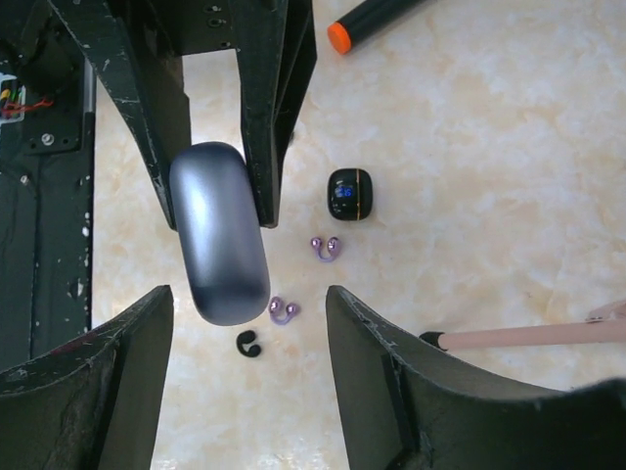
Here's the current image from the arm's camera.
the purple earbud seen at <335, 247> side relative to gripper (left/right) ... right
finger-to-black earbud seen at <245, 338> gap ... 277 mm
